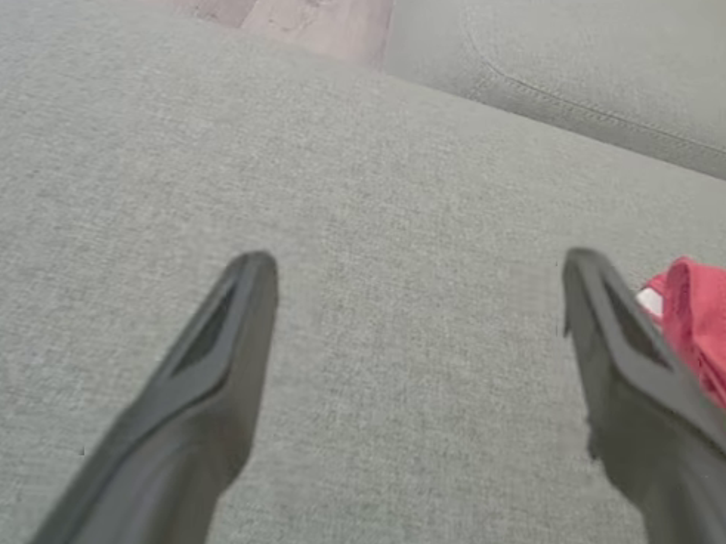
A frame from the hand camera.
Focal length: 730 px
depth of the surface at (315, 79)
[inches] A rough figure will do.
15 inches

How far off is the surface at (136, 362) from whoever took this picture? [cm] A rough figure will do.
21 centimeters

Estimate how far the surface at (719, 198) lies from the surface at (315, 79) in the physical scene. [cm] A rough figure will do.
25 centimeters

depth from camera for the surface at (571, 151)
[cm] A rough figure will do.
41 centimeters

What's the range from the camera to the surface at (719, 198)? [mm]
419 millimeters

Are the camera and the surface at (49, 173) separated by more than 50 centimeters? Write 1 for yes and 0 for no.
0

